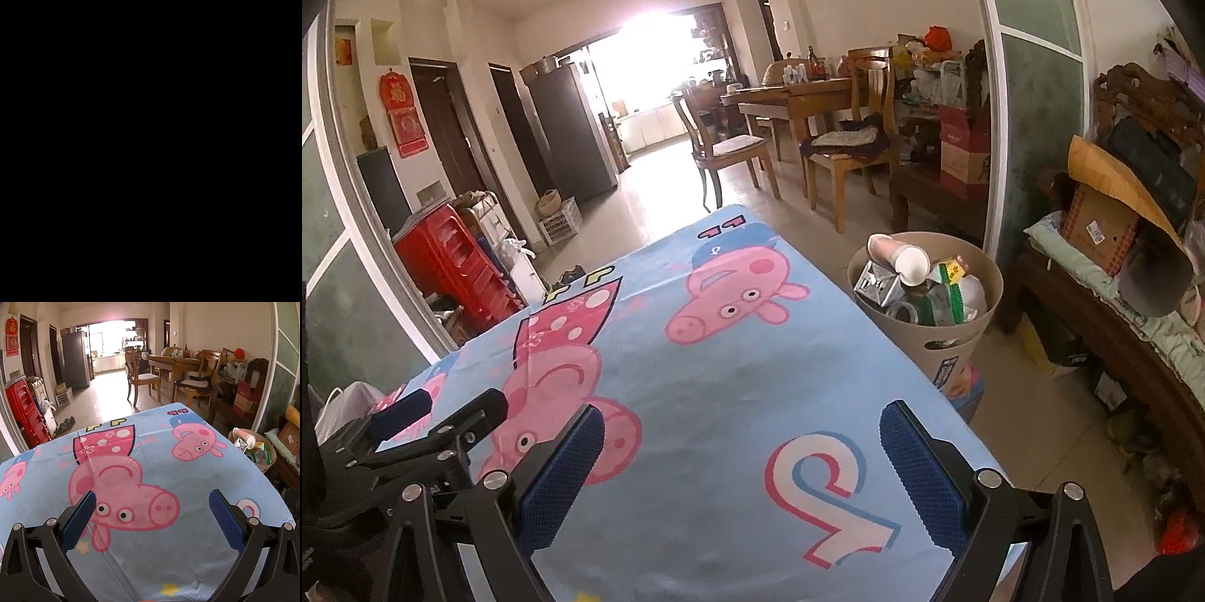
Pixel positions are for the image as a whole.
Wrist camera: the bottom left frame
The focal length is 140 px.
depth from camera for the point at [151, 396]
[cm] 256.0
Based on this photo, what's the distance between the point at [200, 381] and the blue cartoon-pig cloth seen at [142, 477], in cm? 198.3
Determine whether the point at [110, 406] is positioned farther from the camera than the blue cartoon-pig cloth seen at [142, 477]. Yes
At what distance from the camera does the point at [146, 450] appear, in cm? 37.3
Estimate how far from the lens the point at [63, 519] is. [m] 0.069
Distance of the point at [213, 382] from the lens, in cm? 160.0
